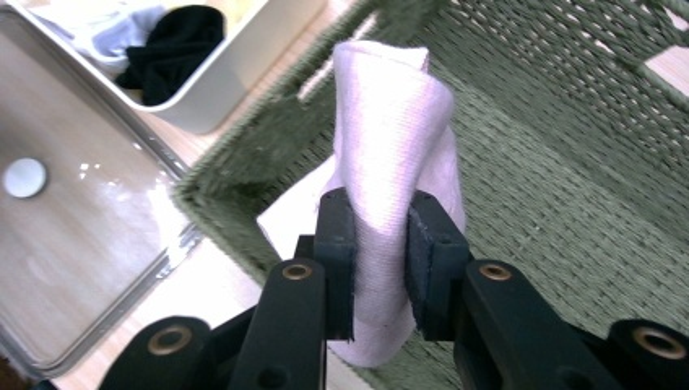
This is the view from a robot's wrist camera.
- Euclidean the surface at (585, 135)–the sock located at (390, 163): 28 centimeters
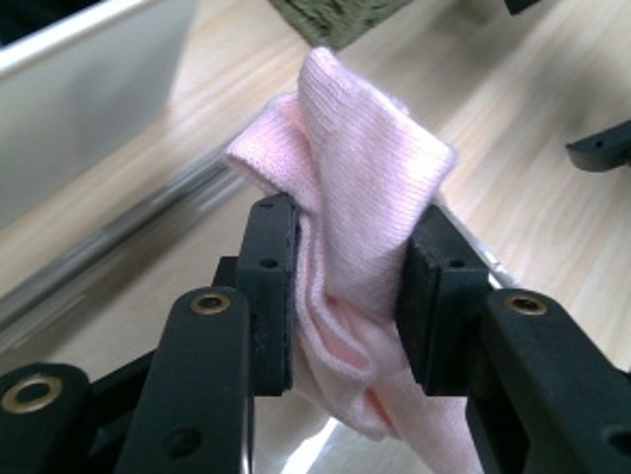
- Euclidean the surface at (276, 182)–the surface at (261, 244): 2 centimeters
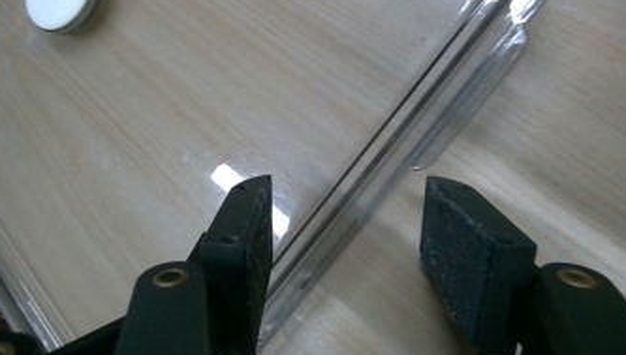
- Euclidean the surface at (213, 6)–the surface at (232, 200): 9 centimeters
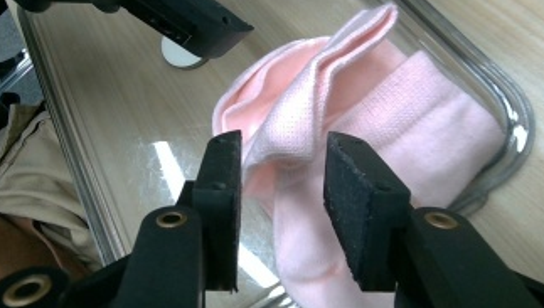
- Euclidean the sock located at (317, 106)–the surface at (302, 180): 3 centimeters
